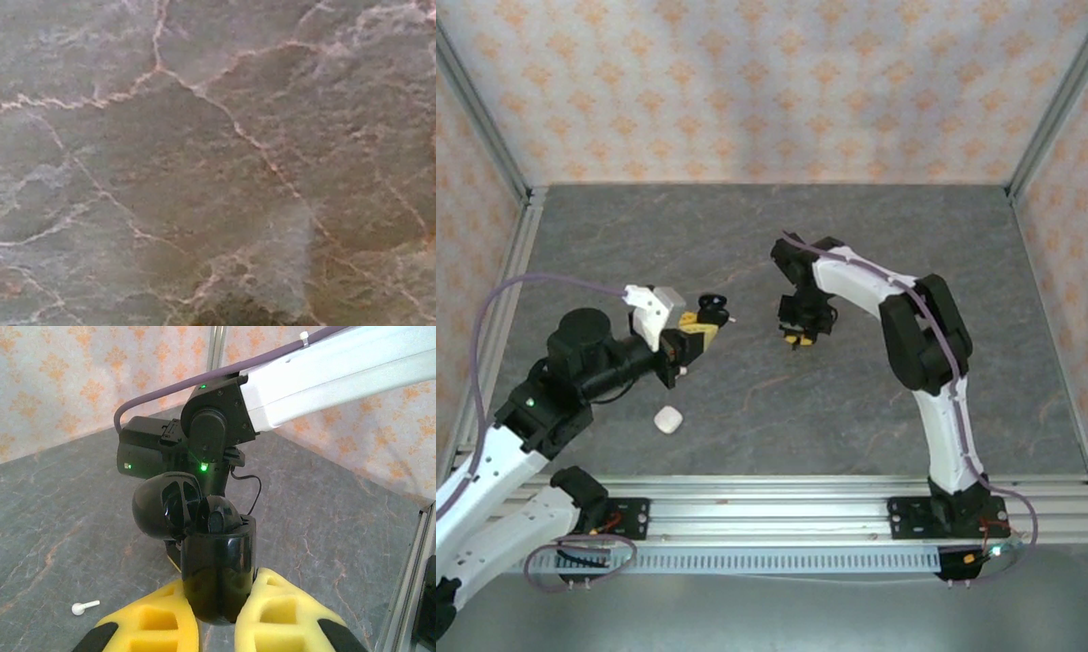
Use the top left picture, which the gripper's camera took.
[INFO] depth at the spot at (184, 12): 0.07 metres
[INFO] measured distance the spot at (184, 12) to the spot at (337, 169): 0.03 metres
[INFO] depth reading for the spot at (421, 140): 0.07 metres
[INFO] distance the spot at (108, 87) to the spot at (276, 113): 0.02 metres
